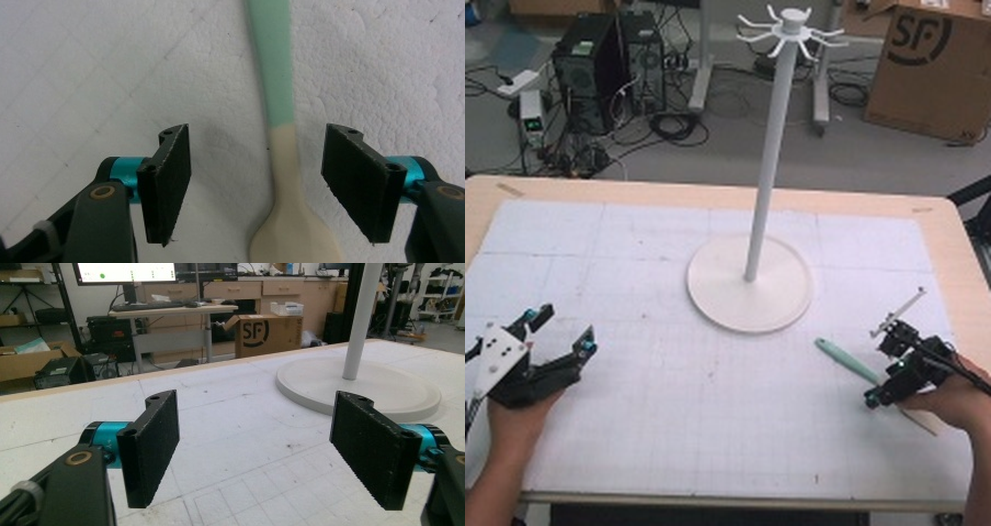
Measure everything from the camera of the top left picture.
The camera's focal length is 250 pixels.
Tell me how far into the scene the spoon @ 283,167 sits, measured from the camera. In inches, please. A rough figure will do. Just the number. 4
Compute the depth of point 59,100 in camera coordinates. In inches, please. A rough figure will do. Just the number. 5
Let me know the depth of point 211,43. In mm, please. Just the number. 111
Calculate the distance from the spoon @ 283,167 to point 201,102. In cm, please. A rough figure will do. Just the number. 5
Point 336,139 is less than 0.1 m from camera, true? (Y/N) Y
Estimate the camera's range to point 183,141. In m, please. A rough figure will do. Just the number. 0.09
